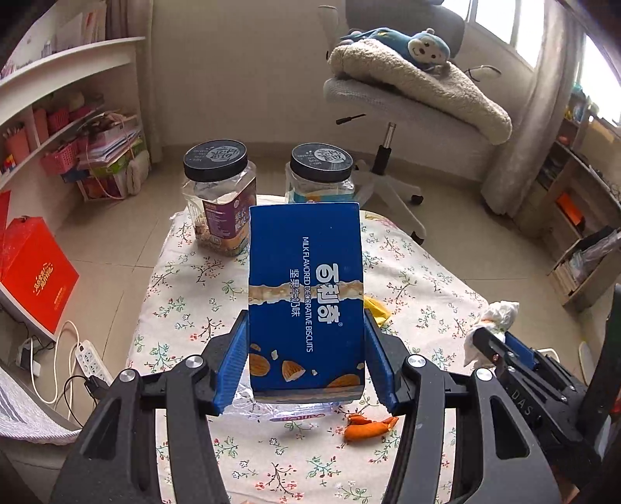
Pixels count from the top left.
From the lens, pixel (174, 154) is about 43 in away.
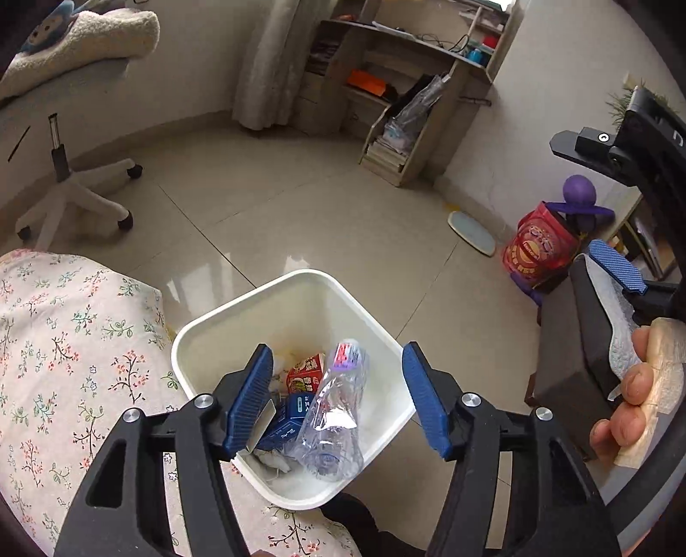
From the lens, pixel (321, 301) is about 14 in away.
